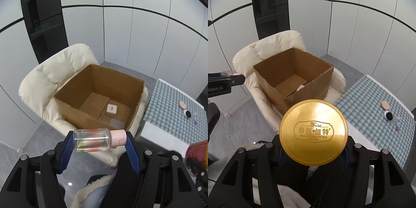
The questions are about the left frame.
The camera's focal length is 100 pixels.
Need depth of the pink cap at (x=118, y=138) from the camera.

About 4.1 in.

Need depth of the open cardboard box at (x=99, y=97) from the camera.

About 24.6 in.

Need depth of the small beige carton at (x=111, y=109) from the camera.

About 20.5 in.

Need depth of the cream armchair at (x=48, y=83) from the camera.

About 16.7 in.

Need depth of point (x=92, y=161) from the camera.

About 29.5 in.

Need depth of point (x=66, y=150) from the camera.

About 3.1 in.

